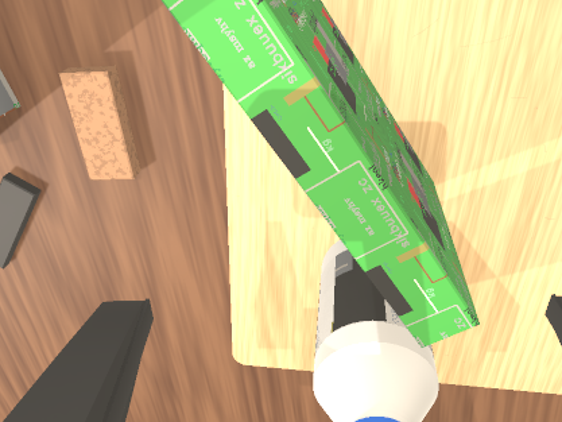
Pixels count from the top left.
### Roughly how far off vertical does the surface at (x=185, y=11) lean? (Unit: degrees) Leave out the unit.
90

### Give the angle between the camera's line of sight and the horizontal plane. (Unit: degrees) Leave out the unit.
59

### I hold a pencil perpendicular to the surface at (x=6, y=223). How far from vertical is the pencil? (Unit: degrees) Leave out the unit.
0

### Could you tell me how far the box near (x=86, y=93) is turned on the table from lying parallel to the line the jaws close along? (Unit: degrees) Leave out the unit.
87

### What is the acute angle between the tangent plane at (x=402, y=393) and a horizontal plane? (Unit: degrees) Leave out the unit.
58

